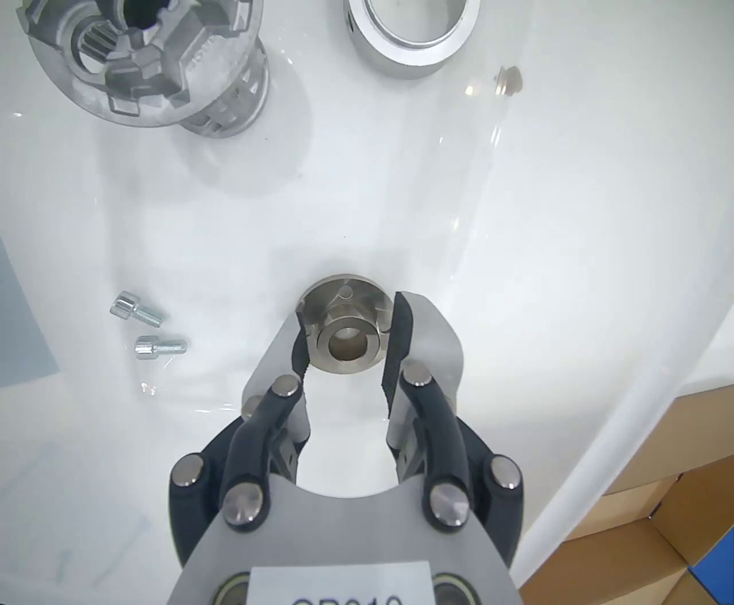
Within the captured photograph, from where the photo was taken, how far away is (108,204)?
117 millimetres

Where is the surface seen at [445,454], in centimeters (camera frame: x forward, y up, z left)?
(6.4, -3.7, -2.0)

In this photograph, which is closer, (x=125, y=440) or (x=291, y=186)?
(x=291, y=186)

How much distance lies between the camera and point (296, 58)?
10.6 cm

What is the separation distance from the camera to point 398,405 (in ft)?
0.274

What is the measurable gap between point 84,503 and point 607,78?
41.3 centimetres

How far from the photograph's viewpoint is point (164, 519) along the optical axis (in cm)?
19.5

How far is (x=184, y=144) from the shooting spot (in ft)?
0.370

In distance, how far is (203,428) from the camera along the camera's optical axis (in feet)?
0.547

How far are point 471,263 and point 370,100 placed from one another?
0.092 meters

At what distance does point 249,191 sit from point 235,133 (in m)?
0.023

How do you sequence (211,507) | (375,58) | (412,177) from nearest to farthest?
1. (211,507)
2. (375,58)
3. (412,177)

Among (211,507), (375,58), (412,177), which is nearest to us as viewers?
(211,507)

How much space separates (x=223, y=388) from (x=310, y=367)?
0.167 feet

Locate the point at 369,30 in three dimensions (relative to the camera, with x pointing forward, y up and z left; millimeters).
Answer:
(95, 97, -4)

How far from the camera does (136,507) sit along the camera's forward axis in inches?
7.39

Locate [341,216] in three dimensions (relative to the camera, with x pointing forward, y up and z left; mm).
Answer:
(131, 38, 9)

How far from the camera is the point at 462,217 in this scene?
0.452ft

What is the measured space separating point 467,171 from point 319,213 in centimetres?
7.4

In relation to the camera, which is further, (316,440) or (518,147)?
(316,440)

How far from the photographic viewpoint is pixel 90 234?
0.396 ft

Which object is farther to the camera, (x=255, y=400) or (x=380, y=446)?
(x=380, y=446)

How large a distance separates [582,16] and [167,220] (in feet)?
0.693
